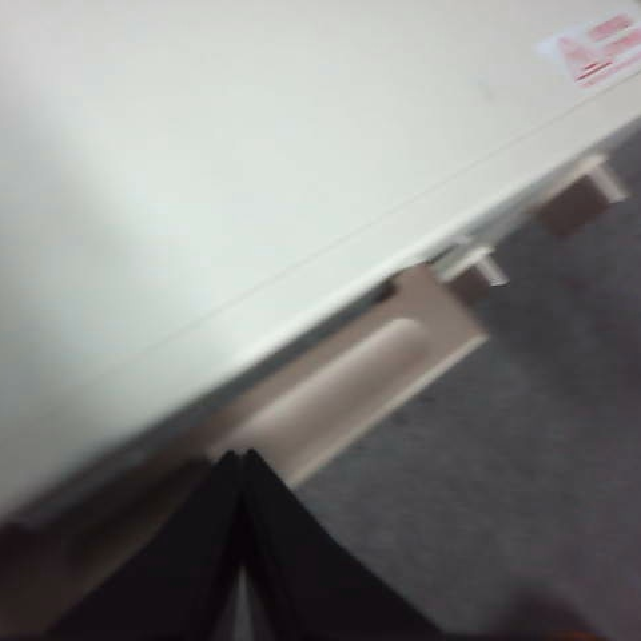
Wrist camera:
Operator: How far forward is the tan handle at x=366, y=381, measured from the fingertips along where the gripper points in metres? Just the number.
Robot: 0.026
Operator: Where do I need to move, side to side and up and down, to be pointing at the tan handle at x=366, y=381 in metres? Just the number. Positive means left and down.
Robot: [-0.029, -0.007]
